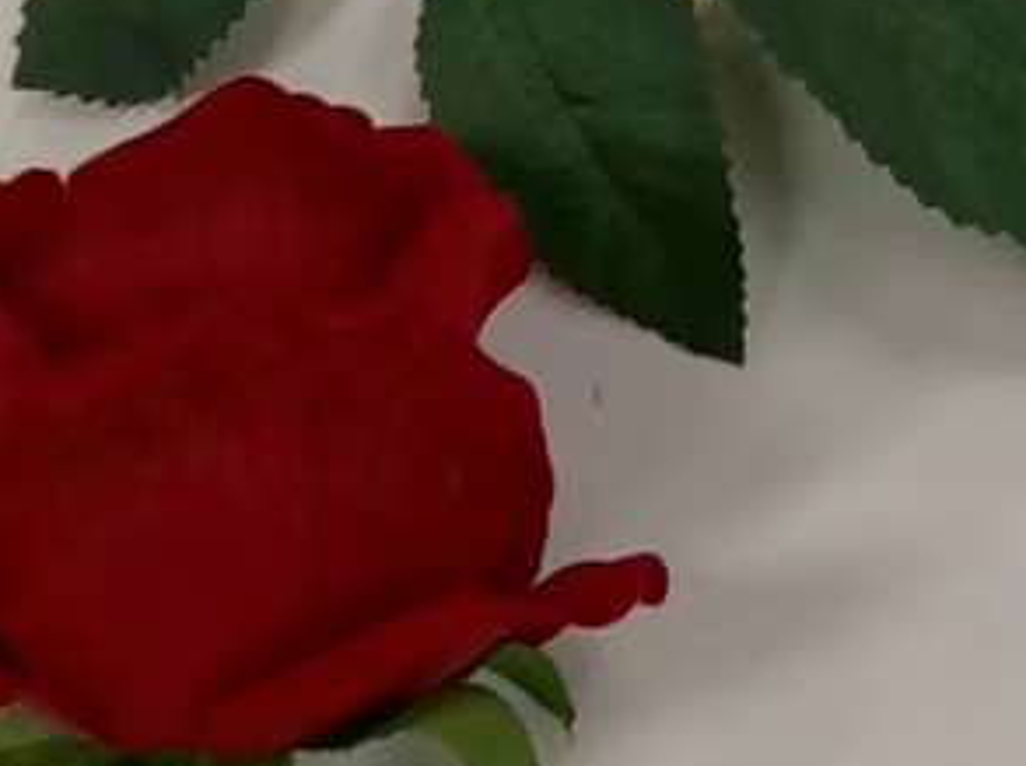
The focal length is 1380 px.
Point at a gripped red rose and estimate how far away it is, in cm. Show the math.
Pixel: (239, 421)
Edge pixels: (73, 175), (250, 757)
Span in the image = √((250 - 73)² + (757 - 175)²) = 608 px
Actual span ≈ 5.5 cm
Distance from the camera = focal length · actual span / span in the image = 1380 · 5.5 / 608 = 12.5 cm
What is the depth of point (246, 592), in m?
0.122
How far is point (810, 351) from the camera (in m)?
0.160
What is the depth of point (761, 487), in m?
0.162
